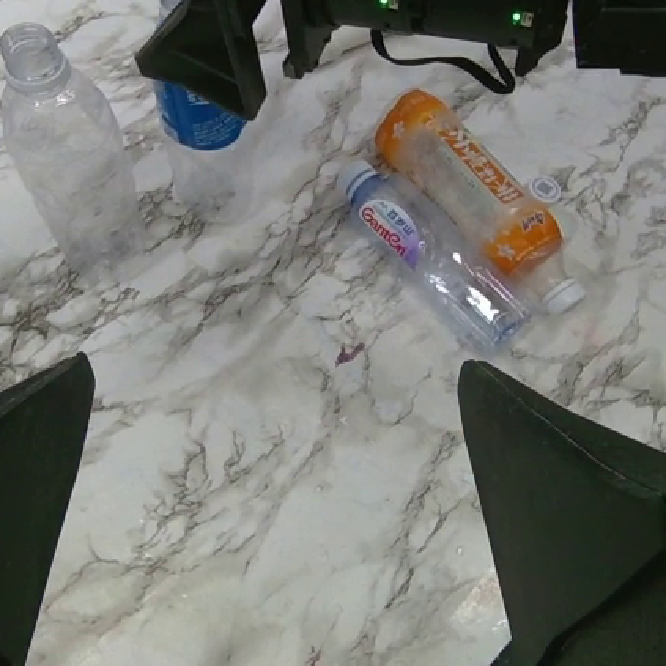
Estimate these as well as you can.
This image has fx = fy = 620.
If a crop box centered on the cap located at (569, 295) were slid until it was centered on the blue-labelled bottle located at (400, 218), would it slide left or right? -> Left
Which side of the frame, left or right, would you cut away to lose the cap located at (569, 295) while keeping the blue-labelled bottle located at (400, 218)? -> Right
